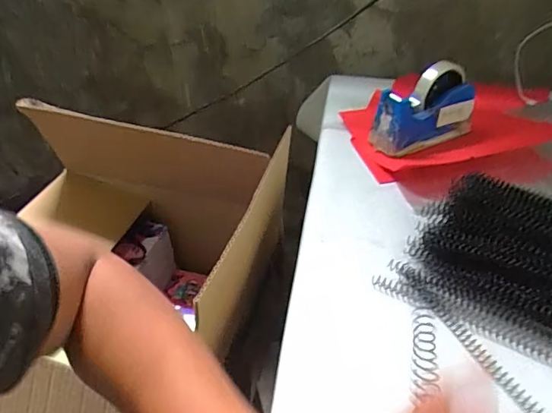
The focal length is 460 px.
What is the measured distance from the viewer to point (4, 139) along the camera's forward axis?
1269 mm

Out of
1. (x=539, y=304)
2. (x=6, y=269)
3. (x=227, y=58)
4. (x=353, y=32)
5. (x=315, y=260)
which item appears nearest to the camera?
(x=6, y=269)

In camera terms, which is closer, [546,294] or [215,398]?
[215,398]

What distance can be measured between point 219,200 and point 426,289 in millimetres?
420

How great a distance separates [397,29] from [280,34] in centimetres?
25.2

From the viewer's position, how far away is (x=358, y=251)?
531mm

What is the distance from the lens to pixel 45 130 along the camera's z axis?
74.8cm

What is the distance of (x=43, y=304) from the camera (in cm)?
25.9

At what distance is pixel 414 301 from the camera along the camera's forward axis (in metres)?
0.47

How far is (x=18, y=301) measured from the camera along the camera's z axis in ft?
0.80

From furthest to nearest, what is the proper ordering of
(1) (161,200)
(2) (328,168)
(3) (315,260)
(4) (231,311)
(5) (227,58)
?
(5) (227,58)
(1) (161,200)
(2) (328,168)
(4) (231,311)
(3) (315,260)

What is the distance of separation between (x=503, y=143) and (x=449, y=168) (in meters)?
0.09

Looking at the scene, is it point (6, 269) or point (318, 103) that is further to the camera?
point (318, 103)

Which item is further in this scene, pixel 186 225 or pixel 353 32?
pixel 353 32

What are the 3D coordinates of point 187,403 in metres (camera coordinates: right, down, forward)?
(-0.050, 0.111, 0.261)

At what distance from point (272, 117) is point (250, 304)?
2.261 ft

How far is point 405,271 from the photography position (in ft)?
1.61

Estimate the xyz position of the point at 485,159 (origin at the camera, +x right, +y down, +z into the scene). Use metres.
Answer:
(0.288, -0.064, 0.637)

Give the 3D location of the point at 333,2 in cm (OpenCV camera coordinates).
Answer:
(12.4, -44.2, 100.3)

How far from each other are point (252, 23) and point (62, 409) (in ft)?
2.59

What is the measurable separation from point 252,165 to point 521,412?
0.45m

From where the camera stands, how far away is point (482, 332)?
44.6 centimetres

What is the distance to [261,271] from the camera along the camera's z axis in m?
0.64
